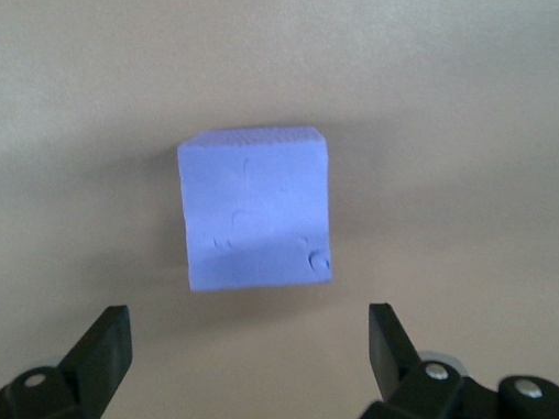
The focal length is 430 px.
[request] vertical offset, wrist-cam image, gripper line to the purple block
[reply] up by 0.049 meters
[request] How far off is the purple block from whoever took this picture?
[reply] 0.166 meters
